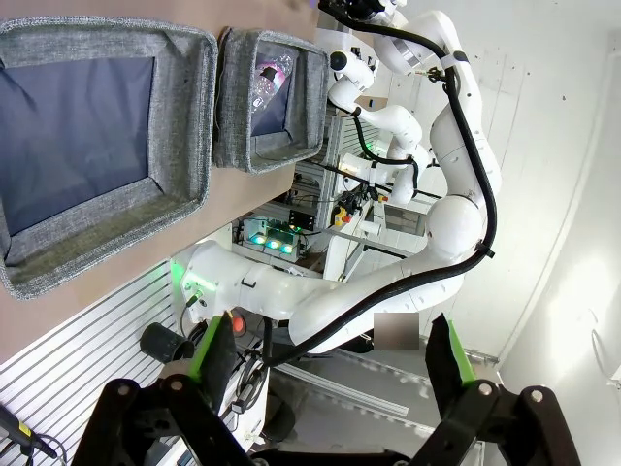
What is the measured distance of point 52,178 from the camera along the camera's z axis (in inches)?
11.14

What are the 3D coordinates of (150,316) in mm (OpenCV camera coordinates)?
(-367, 176, 718)

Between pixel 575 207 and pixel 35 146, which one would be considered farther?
pixel 575 207

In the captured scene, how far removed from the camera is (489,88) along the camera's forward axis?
262.6 centimetres

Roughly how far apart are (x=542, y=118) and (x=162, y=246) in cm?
321.5

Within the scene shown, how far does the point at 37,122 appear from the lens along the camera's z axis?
0.244m

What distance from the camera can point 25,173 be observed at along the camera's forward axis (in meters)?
0.249

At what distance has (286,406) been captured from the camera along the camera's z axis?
285.5cm

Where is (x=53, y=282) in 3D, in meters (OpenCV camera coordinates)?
(-0.230, 0.039, 0.249)

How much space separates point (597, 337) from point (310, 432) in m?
2.462

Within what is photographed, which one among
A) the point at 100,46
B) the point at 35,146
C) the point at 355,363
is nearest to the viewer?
the point at 35,146

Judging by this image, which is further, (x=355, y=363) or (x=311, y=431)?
(x=355, y=363)

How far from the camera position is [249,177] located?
68.0cm

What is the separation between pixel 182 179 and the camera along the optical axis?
0.436 meters

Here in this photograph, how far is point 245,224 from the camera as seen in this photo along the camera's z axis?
2522 mm

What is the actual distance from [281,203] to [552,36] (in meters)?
2.751

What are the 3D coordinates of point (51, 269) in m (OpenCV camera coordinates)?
(-0.244, 0.029, 0.262)

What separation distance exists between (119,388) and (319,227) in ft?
5.819

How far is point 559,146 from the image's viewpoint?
2564mm

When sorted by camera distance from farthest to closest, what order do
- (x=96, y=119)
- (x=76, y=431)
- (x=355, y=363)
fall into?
(x=355, y=363)
(x=76, y=431)
(x=96, y=119)

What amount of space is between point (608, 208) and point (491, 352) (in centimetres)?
219.5

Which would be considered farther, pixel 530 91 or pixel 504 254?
pixel 504 254

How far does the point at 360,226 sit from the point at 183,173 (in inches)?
79.43
